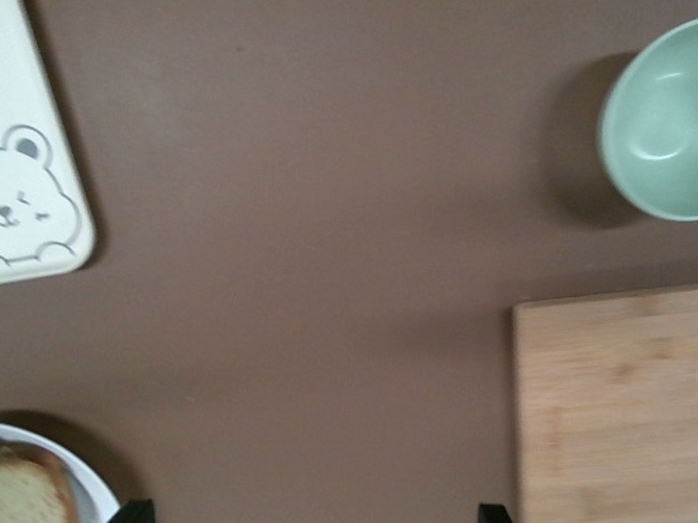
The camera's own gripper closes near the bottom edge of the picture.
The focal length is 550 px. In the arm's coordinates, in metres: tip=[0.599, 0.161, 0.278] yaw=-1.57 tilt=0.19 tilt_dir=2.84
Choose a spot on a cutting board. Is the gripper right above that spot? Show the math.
Cutting board: at (662, 420)
Going straight down, the gripper lands at: (360, 287)
Offset right in the image: about 0.249 m
Offset up in the image: about -0.109 m
Image right, in the arm's axes = (cos(yaw), sin(yaw)) = (cos(-1.57), sin(-1.57)) = (0.001, -1.000)
Image up, in the arm's axes = (-sin(yaw), cos(yaw)) = (1.000, 0.001)
Move = offset right * image right + offset up * image up = 0.249 * (0.001, -1.000) + (-0.109) * (1.000, 0.001) = (-0.109, -0.249) m
Goal = tip + move = (0.599, 0.161) + (-0.109, -0.249) = (0.490, -0.088) m
Distance to move = sqrt((-0.109)^2 + (-0.249)^2) = 0.272 m
Lined up (within 0.02 m)? 0.272 >= 0.02, so no
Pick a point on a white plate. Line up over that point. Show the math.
White plate: at (95, 499)
Going straight down, the gripper lands at: (360, 287)
Offset right in the image: about -0.237 m
Offset up in the image: about -0.189 m
Image right, in the arm's axes = (cos(yaw), sin(yaw)) = (cos(-1.57), sin(-1.57)) = (0.001, -1.000)
Image up, in the arm's axes = (-sin(yaw), cos(yaw)) = (1.000, 0.001)
Move = offset right * image right + offset up * image up = -0.237 * (0.001, -1.000) + (-0.189) * (1.000, 0.001) = (-0.189, 0.237) m
Goal = tip + move = (0.599, 0.161) + (-0.189, 0.237) = (0.410, 0.398) m
Distance to move = sqrt((-0.189)^2 + 0.237^2) = 0.303 m
Lined up to begin with (within 0.02 m)? 0.303 >= 0.02, so no
